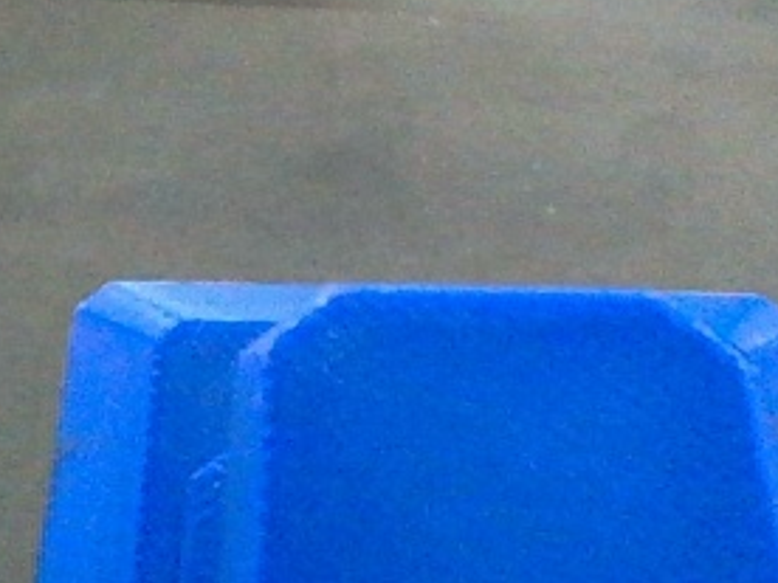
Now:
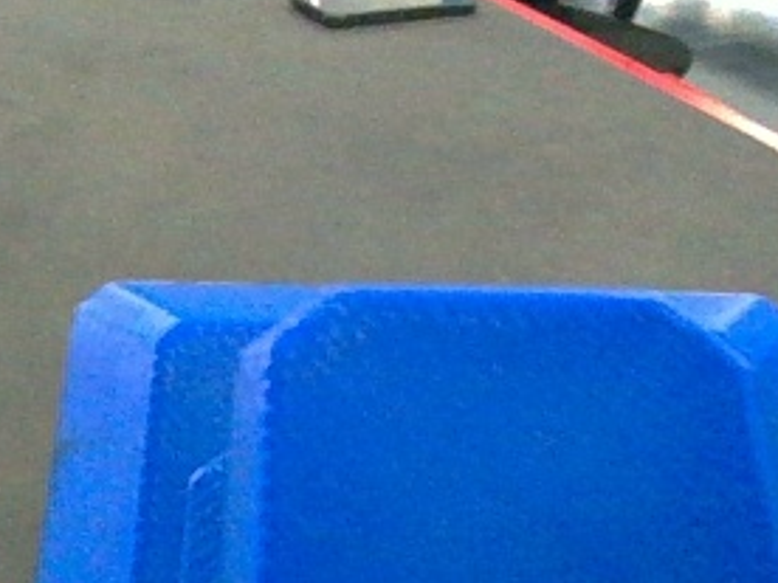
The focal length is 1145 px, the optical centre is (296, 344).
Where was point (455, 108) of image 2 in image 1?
out of view
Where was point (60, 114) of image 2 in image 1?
[678, 109]
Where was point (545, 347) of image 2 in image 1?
on the gripper
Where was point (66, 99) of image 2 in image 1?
[680, 98]
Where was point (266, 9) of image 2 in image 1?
out of view
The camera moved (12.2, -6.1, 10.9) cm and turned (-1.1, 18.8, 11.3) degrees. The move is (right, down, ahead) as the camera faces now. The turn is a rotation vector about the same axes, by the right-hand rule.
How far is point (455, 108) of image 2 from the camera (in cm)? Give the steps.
Match in image 1: out of view, so can't triangulate
Estimated depth ≈ 86.1 cm
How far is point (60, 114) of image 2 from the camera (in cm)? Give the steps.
Match in image 1: (678, 109)
Lens distortion: small
Without the rotation = (678, 109) rotated by (1.1, -18.8, -11.3) degrees = (240, 66)
Parallax in x = 240 - 60 = 180 px
Pixels from centre = 240 - 296 = -56 px
Depth = (focal length · move right - pixels from centre · move ahead) / parallax = (1145 · 12.2 - (-56) · 10.9) / 180 = (13969 - (-610.4)) / 180 = 14579.4 / 180 = 81.0 cm
